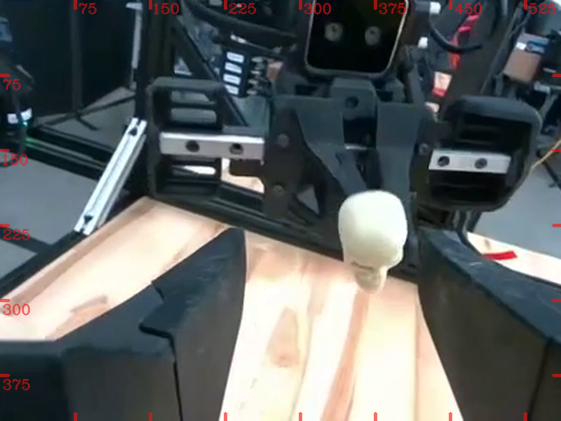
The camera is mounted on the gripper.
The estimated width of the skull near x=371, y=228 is 0.8 in.
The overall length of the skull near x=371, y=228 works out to 1.4 in.
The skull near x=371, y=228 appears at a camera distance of 5.2 in.
